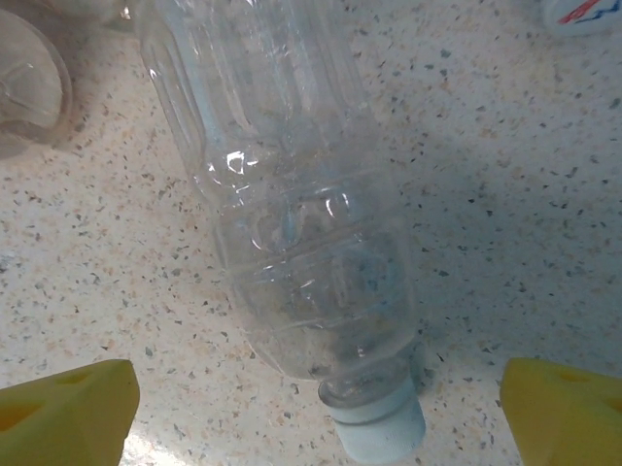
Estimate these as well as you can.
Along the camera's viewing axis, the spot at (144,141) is 17 cm out.
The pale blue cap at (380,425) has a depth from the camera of 12 cm.
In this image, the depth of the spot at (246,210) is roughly 10 cm.
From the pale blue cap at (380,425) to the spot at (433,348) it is 4 cm.
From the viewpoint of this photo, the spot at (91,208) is 17 cm away.
